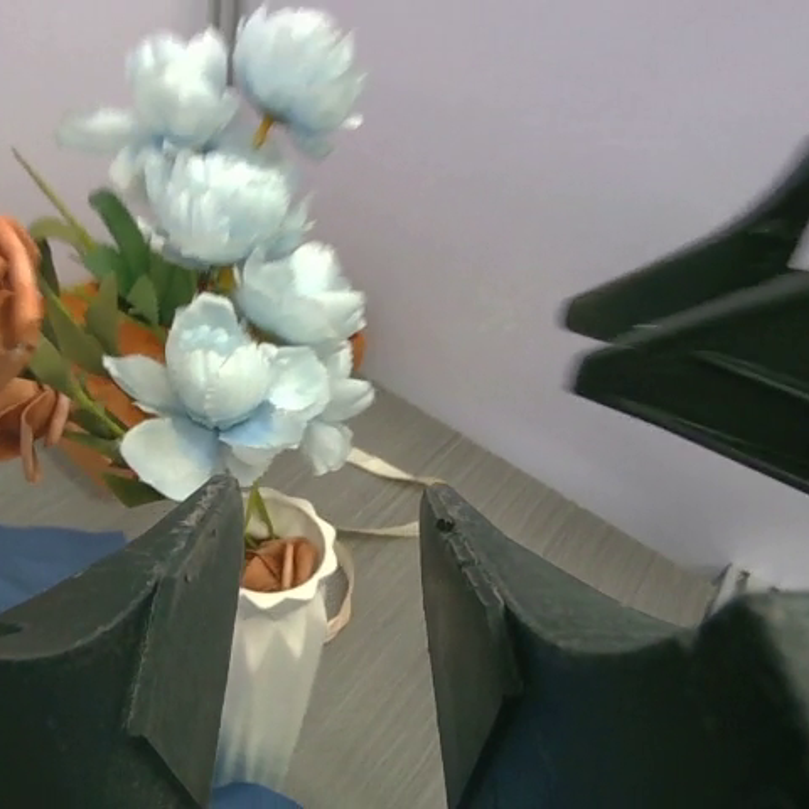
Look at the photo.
Straight-line range from the fingertips to the vase seen at (283,622): 21 centimeters.
Straight-line range from the fingertips to the bouquet: 12 centimeters.
